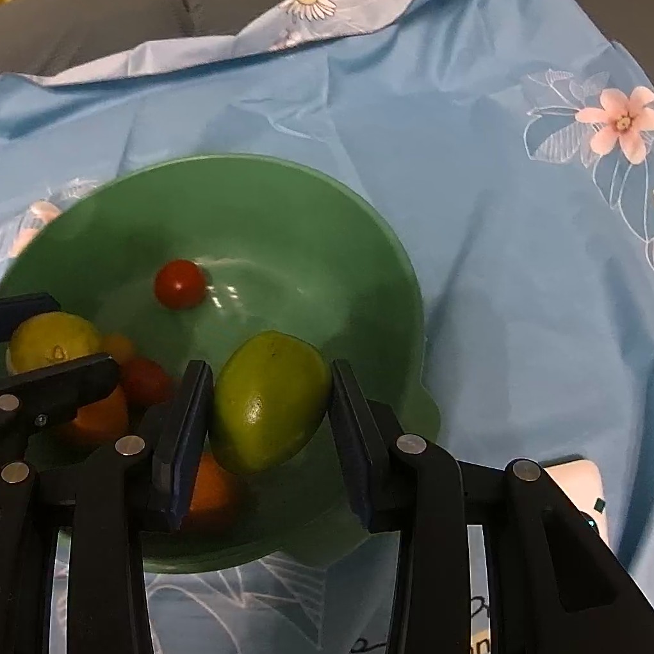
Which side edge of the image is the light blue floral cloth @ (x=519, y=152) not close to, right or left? left
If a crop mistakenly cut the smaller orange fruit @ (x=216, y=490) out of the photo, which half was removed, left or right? left
